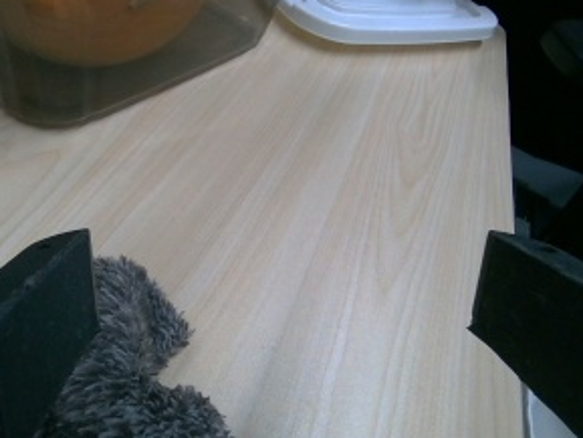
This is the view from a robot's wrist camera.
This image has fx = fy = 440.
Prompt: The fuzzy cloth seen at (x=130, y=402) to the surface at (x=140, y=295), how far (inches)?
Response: 1.8 inches

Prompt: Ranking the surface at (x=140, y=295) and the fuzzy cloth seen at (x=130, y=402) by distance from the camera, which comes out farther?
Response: the surface at (x=140, y=295)

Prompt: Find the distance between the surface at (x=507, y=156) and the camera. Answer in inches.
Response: 12.9 inches

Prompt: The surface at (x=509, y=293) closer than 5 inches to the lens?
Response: yes

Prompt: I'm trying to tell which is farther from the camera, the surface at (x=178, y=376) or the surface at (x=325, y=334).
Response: the surface at (x=325, y=334)

